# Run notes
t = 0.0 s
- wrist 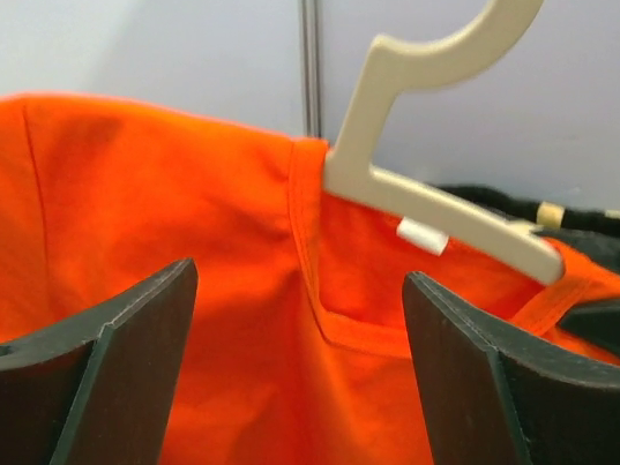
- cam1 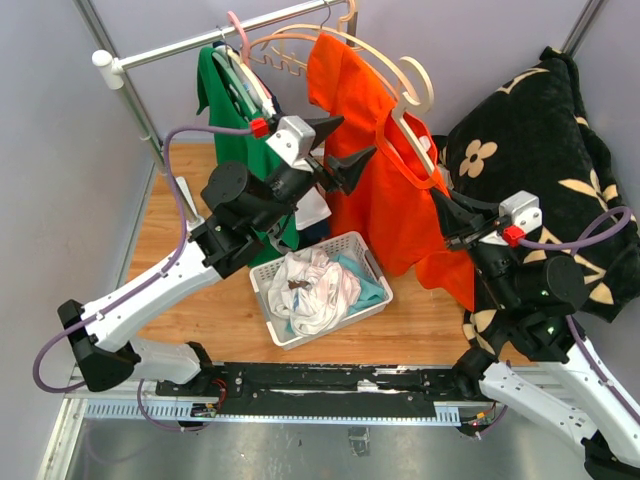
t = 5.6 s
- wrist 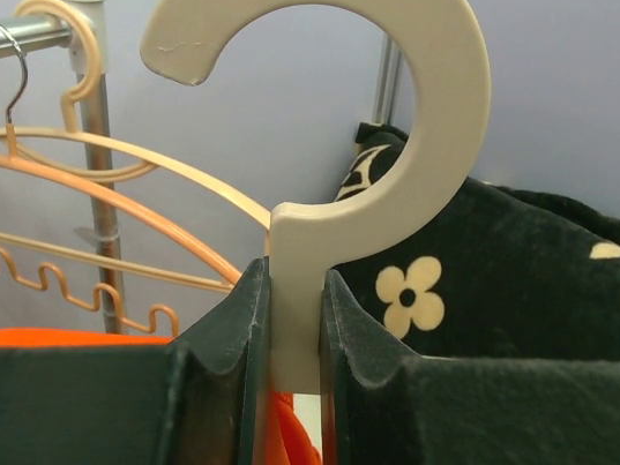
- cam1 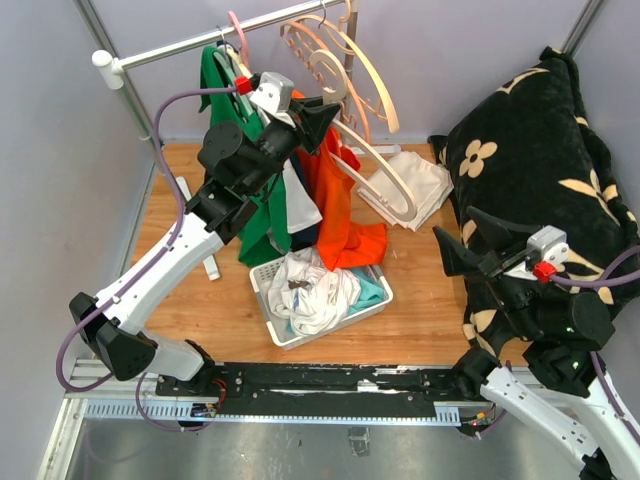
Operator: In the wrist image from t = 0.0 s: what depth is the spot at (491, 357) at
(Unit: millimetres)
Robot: 81
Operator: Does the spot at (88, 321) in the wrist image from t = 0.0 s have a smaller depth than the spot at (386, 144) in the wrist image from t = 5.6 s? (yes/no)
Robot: yes
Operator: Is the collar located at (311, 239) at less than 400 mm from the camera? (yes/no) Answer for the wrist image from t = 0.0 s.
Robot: yes
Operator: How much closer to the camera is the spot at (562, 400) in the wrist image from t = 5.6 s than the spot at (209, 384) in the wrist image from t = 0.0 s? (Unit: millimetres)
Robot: 201
